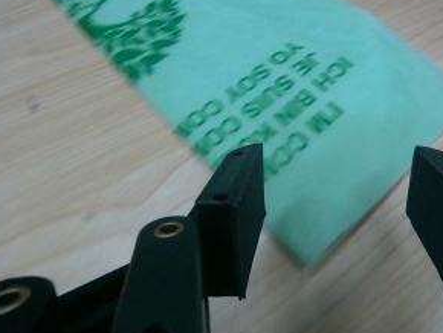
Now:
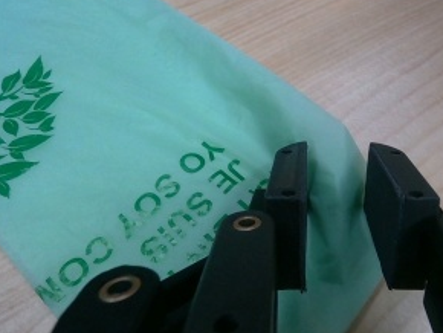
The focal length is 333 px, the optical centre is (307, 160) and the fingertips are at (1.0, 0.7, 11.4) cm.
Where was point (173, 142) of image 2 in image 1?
[266, 45]
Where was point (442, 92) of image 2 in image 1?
out of view
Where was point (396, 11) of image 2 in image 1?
out of view
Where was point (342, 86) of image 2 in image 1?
[411, 18]
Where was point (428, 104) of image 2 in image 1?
out of view
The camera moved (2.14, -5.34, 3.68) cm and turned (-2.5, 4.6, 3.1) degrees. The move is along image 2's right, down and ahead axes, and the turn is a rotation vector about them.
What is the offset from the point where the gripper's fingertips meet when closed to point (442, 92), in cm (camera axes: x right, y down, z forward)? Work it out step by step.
In image 1: out of view, so can't triangulate
Depth ≈ 13.3 cm
Right of the camera = (x - centre x) * depth / focal length = (442 - 307) * 13.3 / 333 = 5.4 cm
Down from the camera = (y - centre y) * depth / focal length = (92 - 160) * 13.3 / 333 = -2.7 cm
Offset = (right, down, depth) - fingertips = (5.4, -2.7, 13.3) - (1.0, 0.7, 11.4) = (4.4, -3.4, 1.9) cm
Would the fingertips close on that exact spot? no
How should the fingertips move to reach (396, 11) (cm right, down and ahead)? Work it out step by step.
In image 1: out of view, so can't triangulate
Depth ≈ 15.3 cm
Right of the camera = (x - centre x) * depth / focal length = (396 - 307) * 15.3 / 333 = 4.1 cm
Down from the camera = (y - centre y) * depth / focal length = (11 - 160) * 15.3 / 333 = -6.8 cm
Offset = (right, down, depth) - fingertips = (4.1, -6.8, 15.3) - (1.0, 0.7, 11.4) = (3.1, -7.5, 3.9) cm
Would the fingertips close on that exact spot? no
